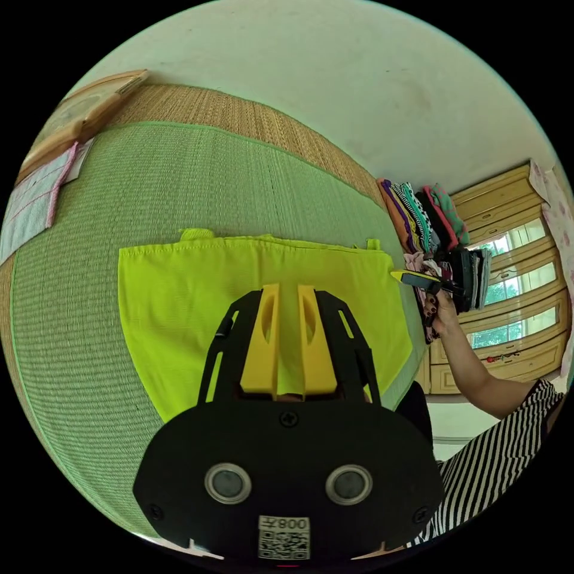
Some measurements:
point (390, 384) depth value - 42.0cm.
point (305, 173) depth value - 39.6cm.
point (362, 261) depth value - 42.0cm.
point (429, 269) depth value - 71.3cm.
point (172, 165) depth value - 19.6cm.
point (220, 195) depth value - 24.2cm.
